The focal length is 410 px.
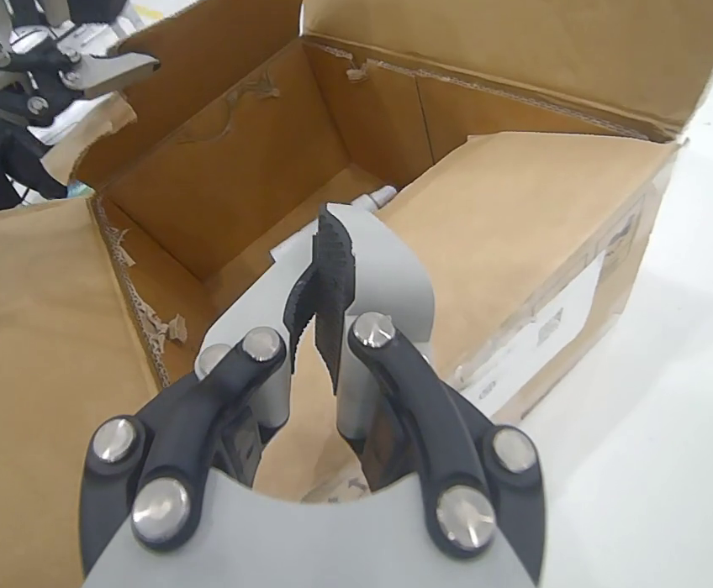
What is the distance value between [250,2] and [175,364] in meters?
0.263

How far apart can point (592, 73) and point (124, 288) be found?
268 millimetres

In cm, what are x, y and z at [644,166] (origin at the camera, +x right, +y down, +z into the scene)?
(12.1, -5.3, 16.7)

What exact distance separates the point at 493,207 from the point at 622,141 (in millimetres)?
66

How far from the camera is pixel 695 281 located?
0.283 meters

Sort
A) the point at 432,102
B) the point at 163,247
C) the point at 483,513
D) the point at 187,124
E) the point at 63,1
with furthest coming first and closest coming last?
the point at 163,247
the point at 187,124
the point at 432,102
the point at 63,1
the point at 483,513

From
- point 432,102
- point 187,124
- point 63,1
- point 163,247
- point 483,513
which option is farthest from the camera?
point 163,247

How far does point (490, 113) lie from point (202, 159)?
0.248 metres

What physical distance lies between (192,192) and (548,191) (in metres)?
0.303

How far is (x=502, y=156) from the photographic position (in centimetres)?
21.8

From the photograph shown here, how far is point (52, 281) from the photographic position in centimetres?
21.9

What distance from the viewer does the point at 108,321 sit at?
0.199 meters

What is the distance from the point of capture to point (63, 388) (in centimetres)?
17.3

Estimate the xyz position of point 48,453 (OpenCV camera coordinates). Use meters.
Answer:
(-0.121, 0.064, 0.154)

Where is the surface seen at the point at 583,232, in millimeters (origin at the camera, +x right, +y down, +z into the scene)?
(90, -24, 163)

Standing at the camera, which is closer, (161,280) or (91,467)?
(91,467)

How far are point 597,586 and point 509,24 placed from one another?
305mm

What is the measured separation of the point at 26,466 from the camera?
0.150 meters

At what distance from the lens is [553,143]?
0.206 m

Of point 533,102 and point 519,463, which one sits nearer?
point 519,463

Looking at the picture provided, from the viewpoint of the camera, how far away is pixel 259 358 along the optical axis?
0.272 ft

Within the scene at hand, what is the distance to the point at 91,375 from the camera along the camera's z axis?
0.178 m

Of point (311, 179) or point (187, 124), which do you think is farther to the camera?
point (311, 179)
